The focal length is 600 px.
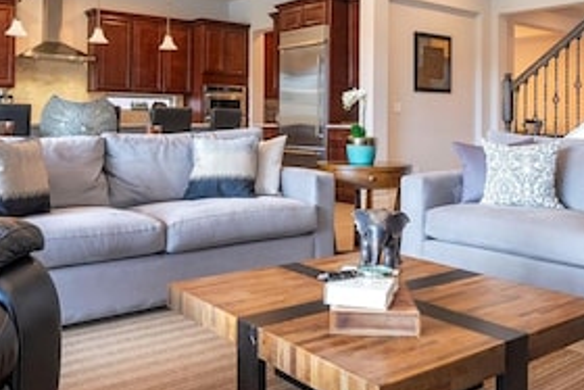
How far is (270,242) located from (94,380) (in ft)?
4.33

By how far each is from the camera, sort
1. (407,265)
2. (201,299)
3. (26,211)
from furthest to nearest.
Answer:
1. (26,211)
2. (407,265)
3. (201,299)

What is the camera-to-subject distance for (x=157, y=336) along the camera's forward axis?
109 inches

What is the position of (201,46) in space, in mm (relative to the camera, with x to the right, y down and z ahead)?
(-1284, -2110, 8264)

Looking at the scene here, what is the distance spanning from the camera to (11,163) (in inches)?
111

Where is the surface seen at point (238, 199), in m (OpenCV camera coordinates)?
(-0.31, 0.01, 3.48)

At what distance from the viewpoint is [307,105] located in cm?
690

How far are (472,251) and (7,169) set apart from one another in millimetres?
2352

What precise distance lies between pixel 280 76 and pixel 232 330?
582cm

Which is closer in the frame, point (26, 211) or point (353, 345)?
point (353, 345)

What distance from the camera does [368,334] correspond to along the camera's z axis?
1.56 m

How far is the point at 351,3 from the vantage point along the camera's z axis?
6.62m

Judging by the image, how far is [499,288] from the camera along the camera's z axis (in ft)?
6.63

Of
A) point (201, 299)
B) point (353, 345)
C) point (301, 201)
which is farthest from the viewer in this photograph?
point (301, 201)

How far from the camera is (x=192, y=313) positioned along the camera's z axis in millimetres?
1856

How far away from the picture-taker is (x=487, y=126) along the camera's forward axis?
283 inches

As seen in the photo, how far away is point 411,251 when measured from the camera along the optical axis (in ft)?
11.8

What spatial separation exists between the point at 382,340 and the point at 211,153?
2236mm

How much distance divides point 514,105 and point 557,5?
177cm

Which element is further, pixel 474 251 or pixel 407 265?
pixel 474 251

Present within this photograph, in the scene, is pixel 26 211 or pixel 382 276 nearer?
pixel 382 276

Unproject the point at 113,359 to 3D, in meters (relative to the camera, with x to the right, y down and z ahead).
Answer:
(-0.71, 0.64, 2.50)

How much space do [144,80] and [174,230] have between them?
5.39 m
